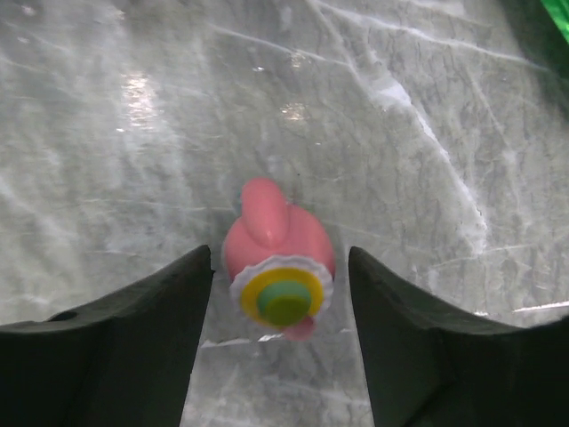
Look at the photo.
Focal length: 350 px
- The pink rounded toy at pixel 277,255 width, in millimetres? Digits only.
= 40
